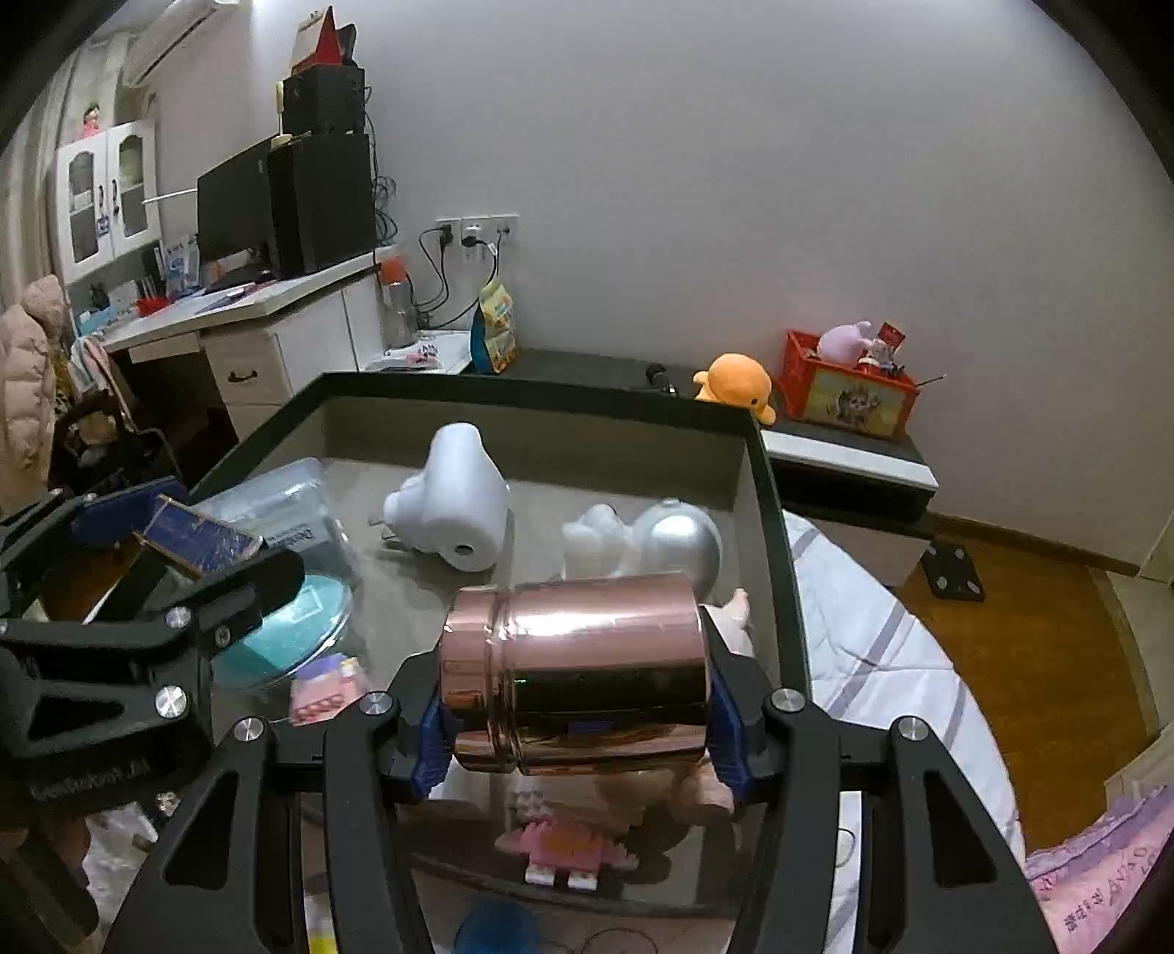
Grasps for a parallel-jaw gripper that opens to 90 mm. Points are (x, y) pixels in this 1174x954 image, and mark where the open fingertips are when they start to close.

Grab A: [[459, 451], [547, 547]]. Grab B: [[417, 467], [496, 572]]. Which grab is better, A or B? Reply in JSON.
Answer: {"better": "B", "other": "slips"}

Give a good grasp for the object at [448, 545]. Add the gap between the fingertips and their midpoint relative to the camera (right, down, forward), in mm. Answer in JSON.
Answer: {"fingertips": [[393, 556], [503, 461]], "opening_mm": 81, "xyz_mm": [-60, 0, 211]}

